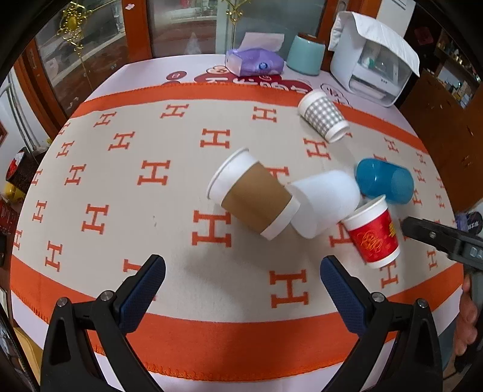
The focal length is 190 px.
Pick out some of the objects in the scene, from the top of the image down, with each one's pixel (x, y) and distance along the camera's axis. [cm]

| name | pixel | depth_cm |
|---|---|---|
| purple tissue pack | [255, 61] | 36.6 |
| gray checkered paper cup | [323, 115] | 26.9 |
| blue plastic cup | [375, 178] | 22.1 |
| brown paper cup | [242, 186] | 17.2 |
| white plastic cup | [325, 198] | 18.3 |
| red paper cup | [370, 227] | 17.5 |

